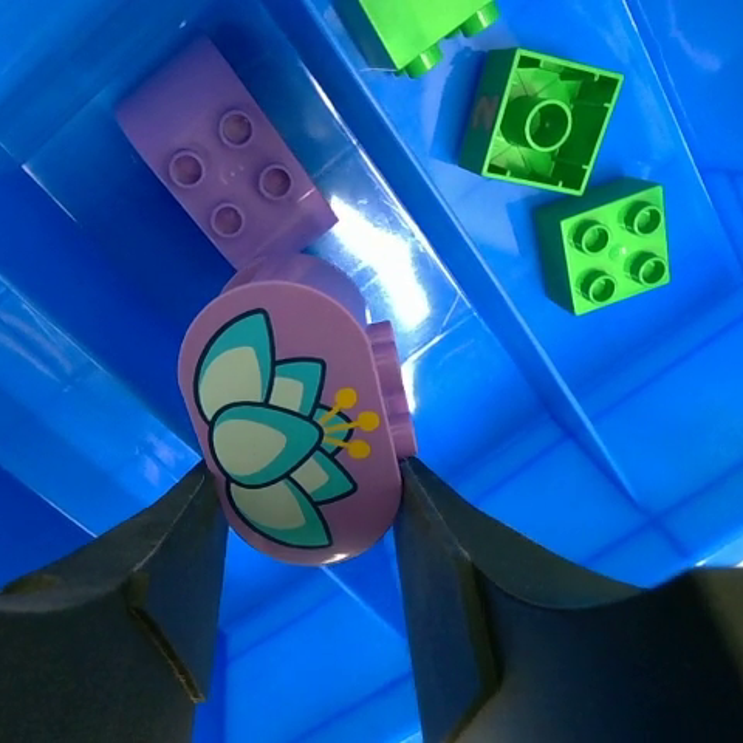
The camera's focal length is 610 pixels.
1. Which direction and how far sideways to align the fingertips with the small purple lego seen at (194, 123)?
1.1 inches to the left.
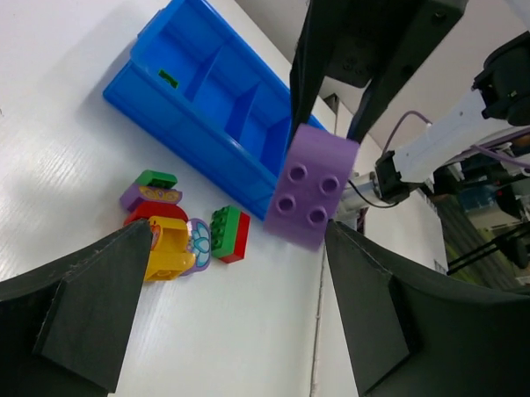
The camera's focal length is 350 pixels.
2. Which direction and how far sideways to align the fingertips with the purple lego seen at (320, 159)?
1.6 inches to the right.
